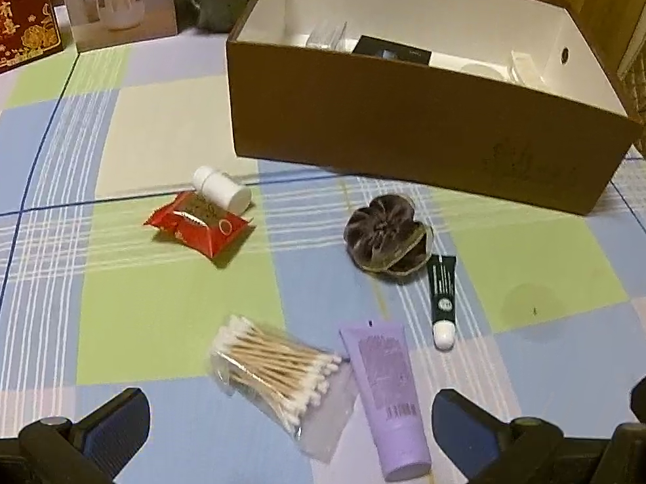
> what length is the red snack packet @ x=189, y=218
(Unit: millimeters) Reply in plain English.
The true length of the red snack packet @ x=189, y=218, not its pixel size, is 58mm.
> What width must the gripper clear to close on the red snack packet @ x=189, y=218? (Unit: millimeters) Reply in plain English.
Side to side, the width of the red snack packet @ x=189, y=218 is about 36mm.
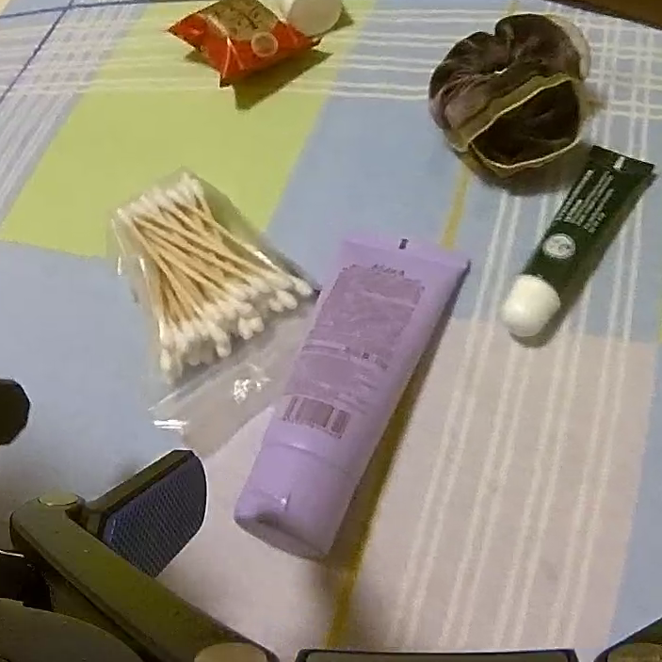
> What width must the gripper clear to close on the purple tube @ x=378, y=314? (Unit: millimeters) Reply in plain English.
Side to side, the width of the purple tube @ x=378, y=314 is about 32mm.
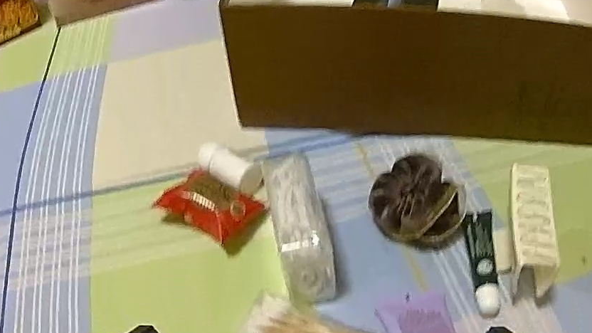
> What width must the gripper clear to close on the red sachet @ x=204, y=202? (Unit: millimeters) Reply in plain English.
Side to side, the width of the red sachet @ x=204, y=202 is about 35mm.
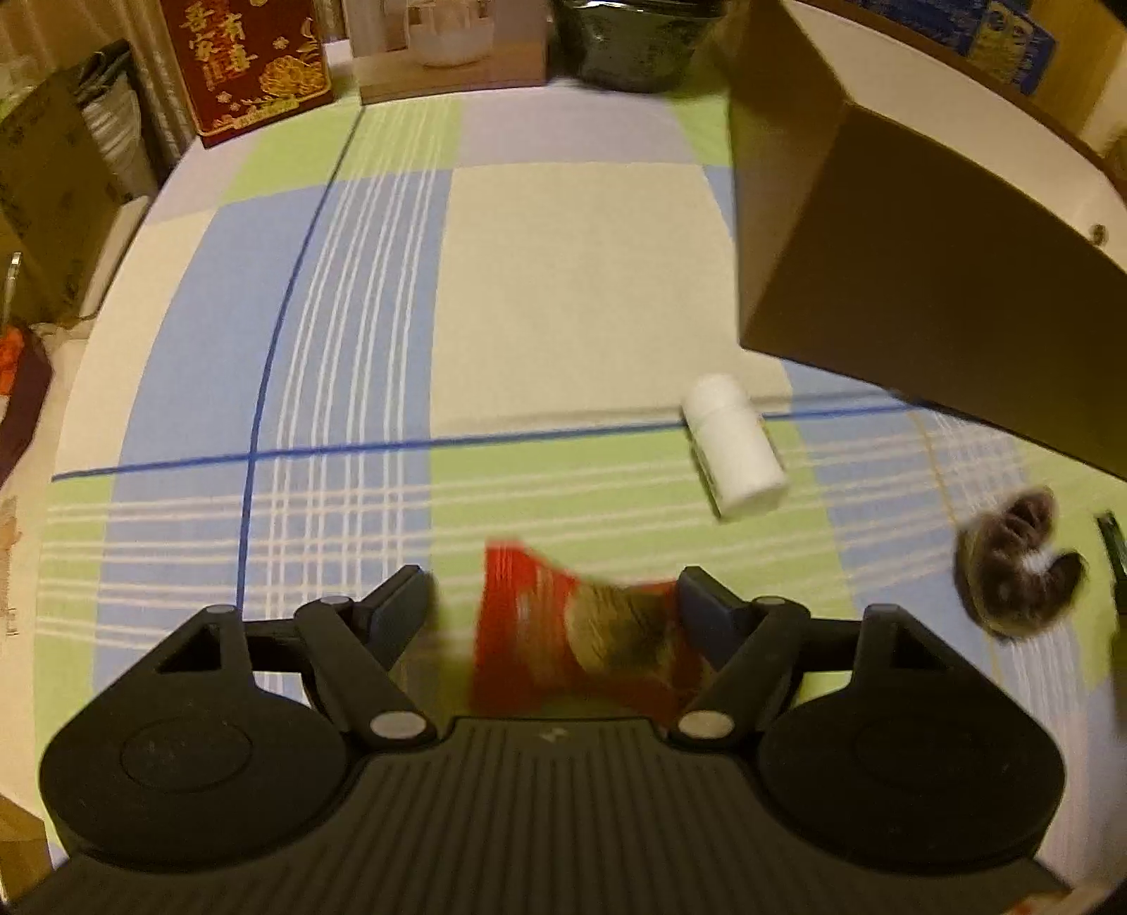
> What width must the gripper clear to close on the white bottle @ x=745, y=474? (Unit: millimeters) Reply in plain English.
Side to side, the width of the white bottle @ x=745, y=474 is about 25mm.
